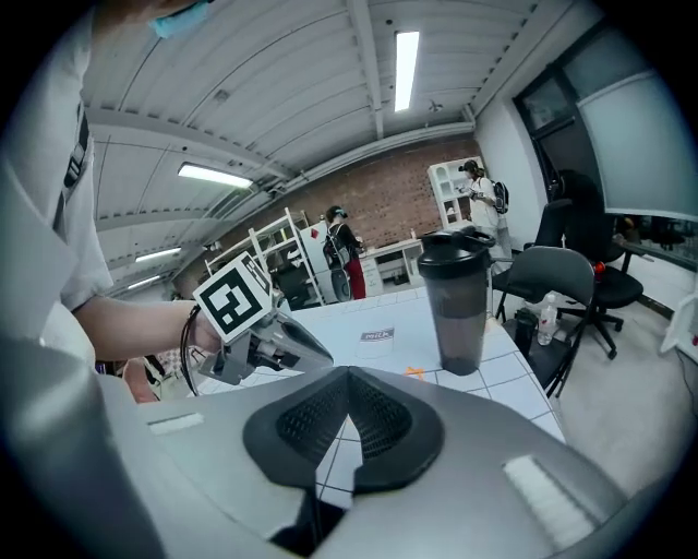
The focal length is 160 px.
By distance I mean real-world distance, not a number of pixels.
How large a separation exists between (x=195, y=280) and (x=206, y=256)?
4.121 ft

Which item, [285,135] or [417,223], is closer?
[285,135]

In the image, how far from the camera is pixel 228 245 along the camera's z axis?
13.342ft

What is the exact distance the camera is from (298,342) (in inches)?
8.32

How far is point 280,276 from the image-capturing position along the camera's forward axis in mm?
2938

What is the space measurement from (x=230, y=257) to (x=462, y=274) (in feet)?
16.652

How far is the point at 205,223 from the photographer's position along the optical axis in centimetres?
320.2

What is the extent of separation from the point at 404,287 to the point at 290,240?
7.390ft

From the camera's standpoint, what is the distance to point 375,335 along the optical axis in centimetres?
40.7

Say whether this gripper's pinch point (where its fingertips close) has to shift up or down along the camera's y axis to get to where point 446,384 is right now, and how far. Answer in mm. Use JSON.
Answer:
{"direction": "down", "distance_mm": 103}

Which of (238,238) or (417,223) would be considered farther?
(238,238)

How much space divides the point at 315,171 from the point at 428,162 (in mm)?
2162

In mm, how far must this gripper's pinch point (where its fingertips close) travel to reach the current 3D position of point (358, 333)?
351

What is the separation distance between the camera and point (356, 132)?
2.347 metres

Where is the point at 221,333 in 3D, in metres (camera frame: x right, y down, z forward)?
(-0.132, 0.052, 0.142)

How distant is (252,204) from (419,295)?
4.003 m

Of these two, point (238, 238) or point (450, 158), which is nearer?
point (450, 158)

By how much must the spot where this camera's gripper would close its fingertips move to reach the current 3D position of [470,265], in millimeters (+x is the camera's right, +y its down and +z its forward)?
(135, -72, 46)

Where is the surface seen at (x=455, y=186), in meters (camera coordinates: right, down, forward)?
(1.902, -1.752, 2.424)

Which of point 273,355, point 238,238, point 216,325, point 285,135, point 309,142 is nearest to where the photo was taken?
point 216,325

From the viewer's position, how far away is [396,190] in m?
2.881

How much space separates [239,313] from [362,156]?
136.68 inches

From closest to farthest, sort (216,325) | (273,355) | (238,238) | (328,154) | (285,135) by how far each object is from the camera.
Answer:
(216,325) < (273,355) < (285,135) < (328,154) < (238,238)

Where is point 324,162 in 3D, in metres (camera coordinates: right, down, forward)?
(-0.552, -2.638, 3.099)

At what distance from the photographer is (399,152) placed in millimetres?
2638

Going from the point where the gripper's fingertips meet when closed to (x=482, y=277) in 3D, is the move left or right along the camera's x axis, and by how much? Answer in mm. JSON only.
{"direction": "right", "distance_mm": 158}

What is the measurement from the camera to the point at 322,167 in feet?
8.683
